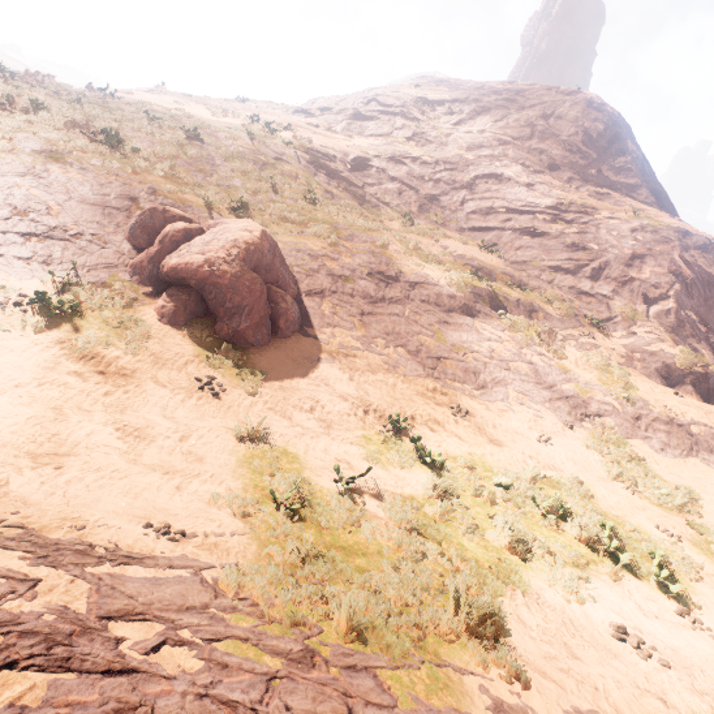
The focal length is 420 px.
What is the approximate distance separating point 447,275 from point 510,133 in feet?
81.2

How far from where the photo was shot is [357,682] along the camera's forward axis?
3.17m

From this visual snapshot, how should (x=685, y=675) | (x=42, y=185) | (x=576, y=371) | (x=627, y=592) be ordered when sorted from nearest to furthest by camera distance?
(x=685, y=675) < (x=627, y=592) < (x=42, y=185) < (x=576, y=371)

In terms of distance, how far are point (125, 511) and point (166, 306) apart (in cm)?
683

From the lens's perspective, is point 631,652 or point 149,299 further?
point 149,299

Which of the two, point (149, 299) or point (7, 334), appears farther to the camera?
point (149, 299)

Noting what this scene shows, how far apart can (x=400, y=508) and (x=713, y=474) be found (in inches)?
498

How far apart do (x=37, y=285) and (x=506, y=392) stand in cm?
1361

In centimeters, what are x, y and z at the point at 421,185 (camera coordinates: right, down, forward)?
(415, -1108, 2696)

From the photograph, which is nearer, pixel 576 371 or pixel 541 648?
pixel 541 648

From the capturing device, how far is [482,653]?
4.43 m

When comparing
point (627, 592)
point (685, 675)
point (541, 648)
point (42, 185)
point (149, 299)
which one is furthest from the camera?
point (42, 185)

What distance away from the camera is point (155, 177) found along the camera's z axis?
14948mm

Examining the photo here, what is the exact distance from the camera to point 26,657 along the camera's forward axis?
239 centimetres

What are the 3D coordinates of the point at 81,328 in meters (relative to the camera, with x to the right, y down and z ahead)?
(-6.38, -0.65, 9.60)

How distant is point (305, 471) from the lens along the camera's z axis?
7697 millimetres

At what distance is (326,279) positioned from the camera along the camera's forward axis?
14328mm

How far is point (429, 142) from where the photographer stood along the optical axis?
31.6 metres

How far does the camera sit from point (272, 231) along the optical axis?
611 inches

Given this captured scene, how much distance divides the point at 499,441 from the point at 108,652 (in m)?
10.4

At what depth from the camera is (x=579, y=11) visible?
76.1 metres

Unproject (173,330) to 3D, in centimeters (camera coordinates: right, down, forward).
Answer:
(-470, -69, 1065)

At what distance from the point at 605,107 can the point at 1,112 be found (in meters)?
44.9
